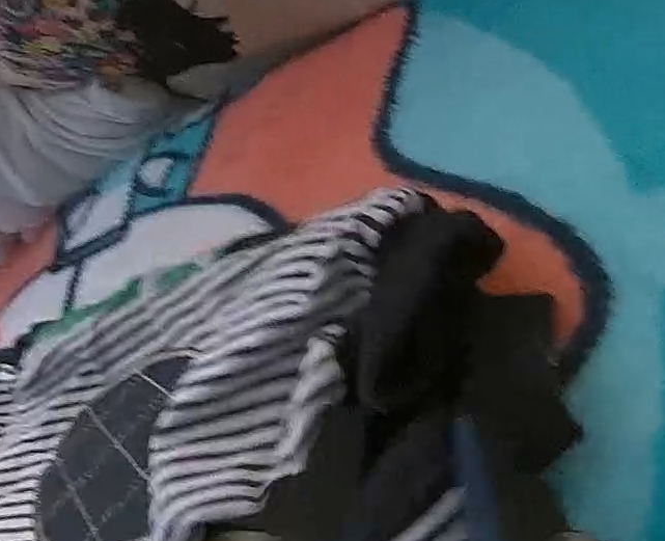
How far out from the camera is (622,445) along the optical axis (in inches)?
5.21

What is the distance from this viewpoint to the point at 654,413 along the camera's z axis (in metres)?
0.132

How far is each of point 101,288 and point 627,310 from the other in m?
0.276

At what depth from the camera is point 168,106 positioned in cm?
39.0

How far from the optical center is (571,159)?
19.6 centimetres

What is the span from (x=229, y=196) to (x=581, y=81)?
17.1 centimetres

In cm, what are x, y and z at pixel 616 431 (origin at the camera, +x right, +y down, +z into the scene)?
(6.6, 3.8, 13.6)

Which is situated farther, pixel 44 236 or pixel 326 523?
pixel 44 236

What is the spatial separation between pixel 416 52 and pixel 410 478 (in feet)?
0.694

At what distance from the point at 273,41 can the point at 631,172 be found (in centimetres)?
22.1

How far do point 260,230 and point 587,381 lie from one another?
0.162 metres

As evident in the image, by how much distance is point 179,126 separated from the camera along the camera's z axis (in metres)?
0.391

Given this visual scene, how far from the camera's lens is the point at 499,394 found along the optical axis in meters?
0.136

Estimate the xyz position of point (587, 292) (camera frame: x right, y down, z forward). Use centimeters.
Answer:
(7.0, 0.6, 16.5)

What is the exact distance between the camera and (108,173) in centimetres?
42.3

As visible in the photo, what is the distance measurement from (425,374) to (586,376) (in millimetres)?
43

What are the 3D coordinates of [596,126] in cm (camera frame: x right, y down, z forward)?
(8.7, -4.8, 19.6)

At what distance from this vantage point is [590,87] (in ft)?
0.680

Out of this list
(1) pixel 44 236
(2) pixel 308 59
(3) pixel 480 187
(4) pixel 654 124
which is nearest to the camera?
(4) pixel 654 124

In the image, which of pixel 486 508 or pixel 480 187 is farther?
pixel 480 187

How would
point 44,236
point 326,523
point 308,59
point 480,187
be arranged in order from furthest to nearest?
point 44,236 > point 308,59 > point 480,187 > point 326,523

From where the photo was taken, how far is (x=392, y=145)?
253mm
